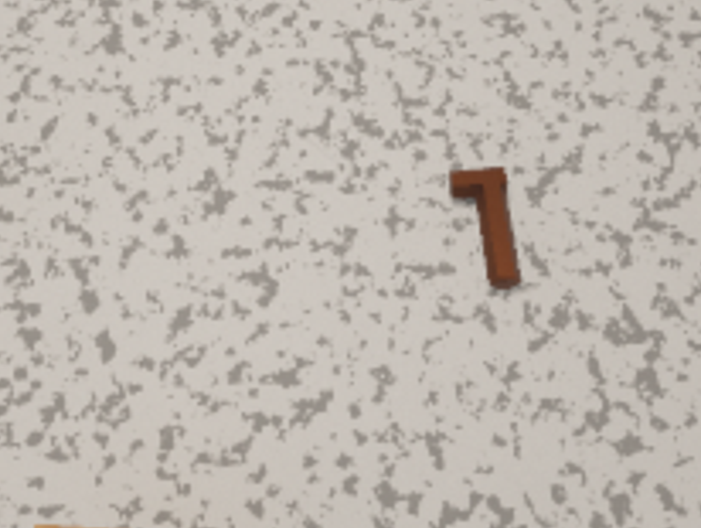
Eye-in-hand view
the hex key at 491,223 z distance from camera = 27.8 centimeters.
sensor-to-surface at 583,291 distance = 27.8 centimeters.
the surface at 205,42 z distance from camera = 31.3 centimeters.
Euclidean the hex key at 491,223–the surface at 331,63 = 7.7 centimeters.
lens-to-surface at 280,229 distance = 28.8 centimeters.
